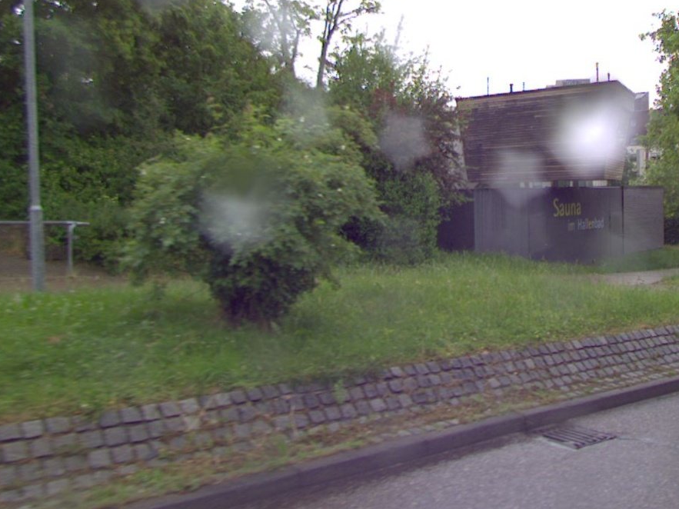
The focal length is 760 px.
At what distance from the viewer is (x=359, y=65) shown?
23.7 m

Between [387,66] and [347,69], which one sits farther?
[347,69]

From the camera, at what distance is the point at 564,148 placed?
29.2 m

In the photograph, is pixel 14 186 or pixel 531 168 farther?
pixel 531 168

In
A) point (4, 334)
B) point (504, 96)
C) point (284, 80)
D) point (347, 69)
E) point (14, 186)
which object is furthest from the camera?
point (504, 96)

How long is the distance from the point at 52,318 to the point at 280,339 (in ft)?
5.42

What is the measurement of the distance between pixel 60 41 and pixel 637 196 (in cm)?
2926

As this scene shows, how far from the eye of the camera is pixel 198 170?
247 inches

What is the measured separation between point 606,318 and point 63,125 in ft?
38.4

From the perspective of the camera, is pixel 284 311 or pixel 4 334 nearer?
pixel 4 334

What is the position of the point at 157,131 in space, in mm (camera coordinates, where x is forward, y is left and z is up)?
(16083, 3646, 2413)

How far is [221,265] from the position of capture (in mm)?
6134

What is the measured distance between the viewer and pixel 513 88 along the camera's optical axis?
31.1 m

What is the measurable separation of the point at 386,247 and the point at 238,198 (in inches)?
562

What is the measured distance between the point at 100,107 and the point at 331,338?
12008 mm

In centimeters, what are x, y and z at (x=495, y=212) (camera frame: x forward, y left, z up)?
(2759, -577, 149)

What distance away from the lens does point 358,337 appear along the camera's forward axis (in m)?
6.35

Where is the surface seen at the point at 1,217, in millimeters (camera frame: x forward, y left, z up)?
(15598, 6384, 709)

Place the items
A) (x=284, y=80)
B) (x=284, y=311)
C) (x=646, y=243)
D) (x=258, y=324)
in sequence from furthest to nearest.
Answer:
(x=646, y=243) → (x=284, y=80) → (x=284, y=311) → (x=258, y=324)

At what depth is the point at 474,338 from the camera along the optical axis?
6681mm

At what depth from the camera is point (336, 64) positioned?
27.4m

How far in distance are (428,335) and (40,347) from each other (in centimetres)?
297

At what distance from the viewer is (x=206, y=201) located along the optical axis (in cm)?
613
